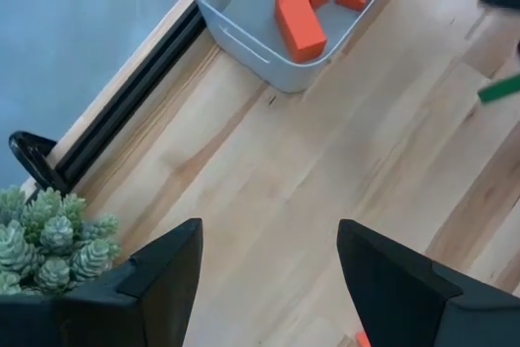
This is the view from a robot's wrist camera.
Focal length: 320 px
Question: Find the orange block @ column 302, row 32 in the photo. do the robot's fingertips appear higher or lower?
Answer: Lower.

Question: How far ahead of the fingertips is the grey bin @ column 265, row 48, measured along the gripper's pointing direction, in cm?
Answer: 18.8 cm.

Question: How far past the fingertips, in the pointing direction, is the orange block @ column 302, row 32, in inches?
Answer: 9.3 in.

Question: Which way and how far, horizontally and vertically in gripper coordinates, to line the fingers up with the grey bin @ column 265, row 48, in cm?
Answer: 0.5 cm to the right, 6.8 cm up.

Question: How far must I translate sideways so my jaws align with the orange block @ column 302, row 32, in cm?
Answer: 4.2 cm to the right.

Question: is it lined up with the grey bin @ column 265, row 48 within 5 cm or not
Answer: No.

